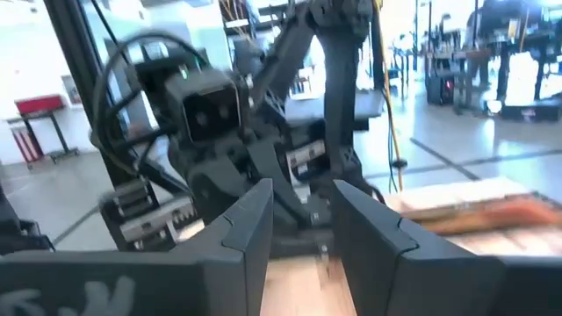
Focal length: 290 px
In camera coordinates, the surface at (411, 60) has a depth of 4.73 m.
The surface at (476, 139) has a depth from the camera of 3.26 m.
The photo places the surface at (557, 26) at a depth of 3.35 m.
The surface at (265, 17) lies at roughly 4.52 m from the camera.
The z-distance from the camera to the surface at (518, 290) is 0.04 m.
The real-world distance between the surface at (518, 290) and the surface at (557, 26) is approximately 4.92 m.
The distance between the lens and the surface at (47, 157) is 4.75 m.
